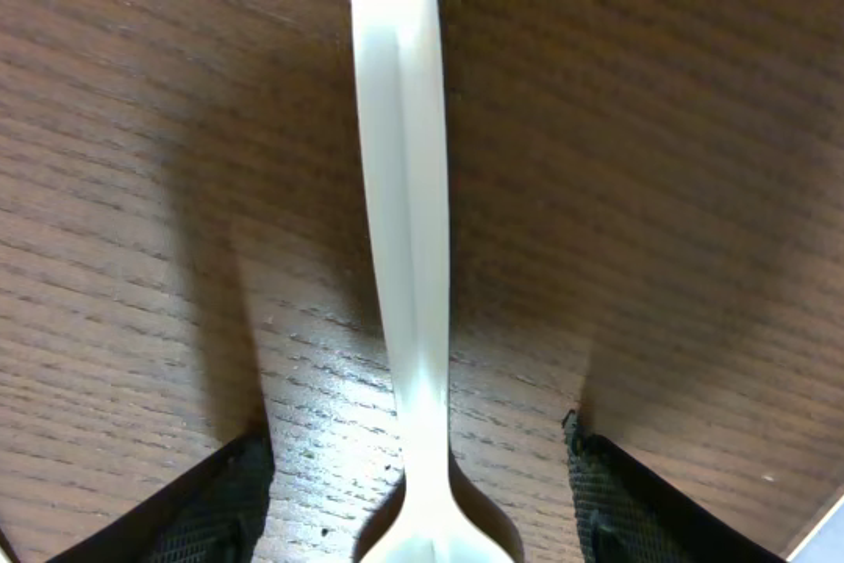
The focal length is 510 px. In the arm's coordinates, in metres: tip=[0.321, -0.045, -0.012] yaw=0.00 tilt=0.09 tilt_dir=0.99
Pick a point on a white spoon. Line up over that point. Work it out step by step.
White spoon: at (433, 534)
Going straight down, the gripper lands at: (410, 462)
Gap right in the image: about 0.005 m
Gap up in the image: about -0.017 m
Image right, in the arm's axes = (cos(yaw), sin(yaw)) = (cos(0.00), sin(0.00)) = (1.000, 0.000)
Image up, in the arm's axes = (-sin(yaw), cos(yaw)) = (0.000, 1.000)
Move = gap right * image right + gap up * image up = 0.005 * (1.000, 0.000) + (-0.017) * (0.000, 1.000) = (0.005, -0.017) m
Target = tip + move = (0.321, -0.045) + (0.005, -0.017) = (0.326, -0.062) m
Distance to move = sqrt(0.005^2 + (-0.017)^2) = 0.018 m
Lined up already (within 0.02 m)? 0.018 < 0.02, so yes
